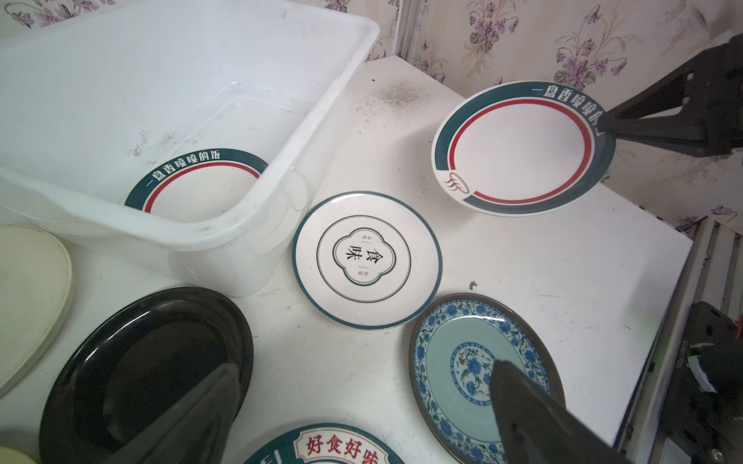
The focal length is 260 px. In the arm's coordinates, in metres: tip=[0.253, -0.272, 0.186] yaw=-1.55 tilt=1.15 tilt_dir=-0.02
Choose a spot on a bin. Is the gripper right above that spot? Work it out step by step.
Bin: pixel (225, 257)
Where the gripper would land: (347, 423)
Offset right in the picture ≈ -0.101 m
Offset up in the picture ≈ 0.094 m
Picture right, in the arm's axes = (cos(yaw), sin(yaw)) = (cos(-1.55), sin(-1.55)) = (0.021, -1.000)
Picture up, in the arm's axes = (-sin(yaw), cos(yaw)) = (1.000, 0.021)
Move = offset right × picture right + offset up × picture up = -0.101 × (0.021, -1.000) + 0.094 × (1.000, 0.021) = (0.092, 0.103) m
Goal = tip + move = (0.253, -0.272) + (0.092, 0.103) = (0.345, -0.169) m
Length of the move = √(0.092² + 0.103²) = 0.138 m
Lined up (within 0.02 m)? 0.138 ≥ 0.02, so no
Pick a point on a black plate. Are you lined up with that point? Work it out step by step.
Black plate: pixel (140, 369)
Where the gripper would land: (347, 423)
Offset right in the picture ≈ -0.183 m
Offset up in the picture ≈ 0.039 m
Picture right, in the arm's axes = (cos(yaw), sin(yaw)) = (cos(-1.55), sin(-1.55)) = (0.021, -1.000)
Picture up, in the arm's axes = (-sin(yaw), cos(yaw)) = (1.000, 0.021)
Move = offset right × picture right + offset up × picture up = -0.183 × (0.021, -1.000) + 0.039 × (1.000, 0.021) = (0.035, 0.184) m
Goal = tip + move = (0.253, -0.272) + (0.035, 0.184) = (0.288, -0.088) m
Length of the move = √(0.035² + 0.184²) = 0.187 m
Lined up (within 0.02 m)? 0.187 ≥ 0.02, so no
